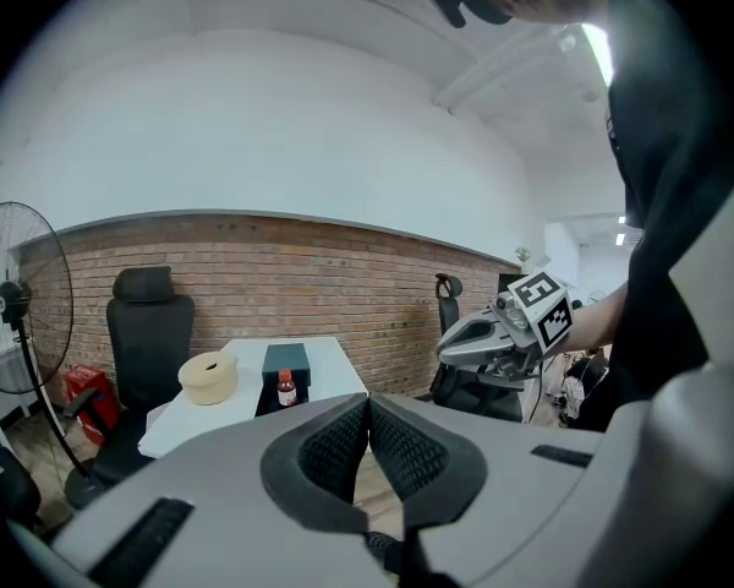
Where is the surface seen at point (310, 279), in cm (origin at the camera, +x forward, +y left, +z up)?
(108.9, 34.4, 8.6)

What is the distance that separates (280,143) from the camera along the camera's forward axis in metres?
0.824

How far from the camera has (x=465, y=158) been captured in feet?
4.668

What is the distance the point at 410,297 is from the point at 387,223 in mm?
579

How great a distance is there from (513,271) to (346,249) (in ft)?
7.390

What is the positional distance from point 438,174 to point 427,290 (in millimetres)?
950

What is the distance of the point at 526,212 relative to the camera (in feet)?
6.594

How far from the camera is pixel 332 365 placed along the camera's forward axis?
2.392 ft

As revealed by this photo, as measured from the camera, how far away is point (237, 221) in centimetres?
89.1

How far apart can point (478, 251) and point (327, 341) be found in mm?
1512

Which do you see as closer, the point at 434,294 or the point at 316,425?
the point at 316,425

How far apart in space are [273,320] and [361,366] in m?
0.682

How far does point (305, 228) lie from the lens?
3.450ft

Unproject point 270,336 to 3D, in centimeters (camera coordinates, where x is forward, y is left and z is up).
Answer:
(101.1, 57.2, -25.0)

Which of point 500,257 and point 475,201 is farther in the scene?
point 500,257

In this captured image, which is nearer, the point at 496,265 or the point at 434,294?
the point at 434,294

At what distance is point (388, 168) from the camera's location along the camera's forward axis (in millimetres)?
1105

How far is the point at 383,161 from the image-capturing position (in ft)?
3.568

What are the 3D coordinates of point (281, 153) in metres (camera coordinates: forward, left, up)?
(0.835, 0.467, 0.783)

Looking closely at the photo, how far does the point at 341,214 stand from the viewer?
100.5 cm

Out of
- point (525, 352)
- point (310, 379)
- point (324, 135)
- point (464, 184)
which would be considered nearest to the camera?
point (525, 352)

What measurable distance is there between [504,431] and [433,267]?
1537mm

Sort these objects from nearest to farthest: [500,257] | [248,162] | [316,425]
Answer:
1. [316,425]
2. [248,162]
3. [500,257]
